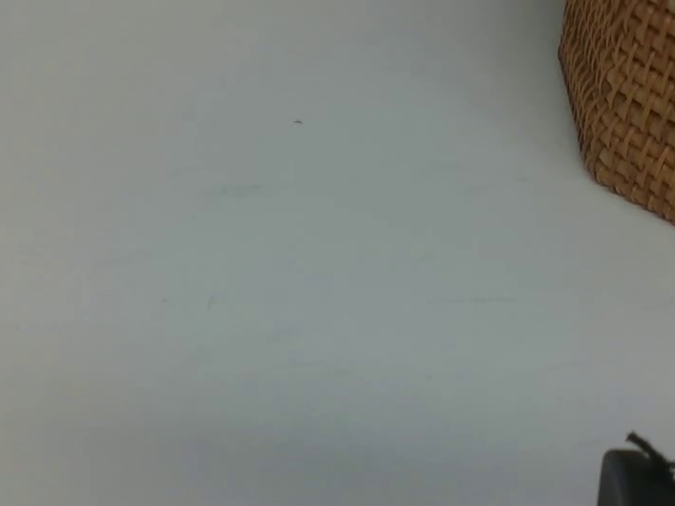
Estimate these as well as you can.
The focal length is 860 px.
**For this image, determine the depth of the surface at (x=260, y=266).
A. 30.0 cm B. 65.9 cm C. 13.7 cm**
A

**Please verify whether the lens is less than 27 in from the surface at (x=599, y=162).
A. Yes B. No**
A

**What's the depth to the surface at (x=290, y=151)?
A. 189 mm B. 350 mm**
B

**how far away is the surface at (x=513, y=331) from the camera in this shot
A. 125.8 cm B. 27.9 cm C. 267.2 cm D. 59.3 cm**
B

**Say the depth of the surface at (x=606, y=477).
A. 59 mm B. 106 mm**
B

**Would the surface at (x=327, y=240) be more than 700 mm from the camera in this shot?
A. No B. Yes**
A

